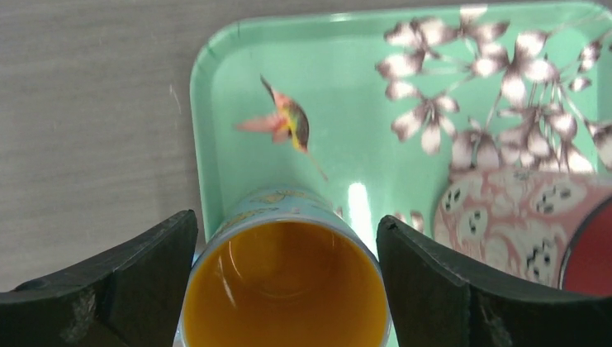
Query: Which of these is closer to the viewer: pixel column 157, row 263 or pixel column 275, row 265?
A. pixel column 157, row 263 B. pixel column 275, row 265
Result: A.
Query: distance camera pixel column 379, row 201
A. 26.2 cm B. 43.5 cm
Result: A.
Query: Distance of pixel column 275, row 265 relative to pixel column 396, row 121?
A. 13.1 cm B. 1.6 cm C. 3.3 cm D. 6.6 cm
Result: A.
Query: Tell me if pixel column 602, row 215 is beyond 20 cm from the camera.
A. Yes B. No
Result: B.
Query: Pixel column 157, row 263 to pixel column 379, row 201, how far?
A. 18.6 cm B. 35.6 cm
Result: A.
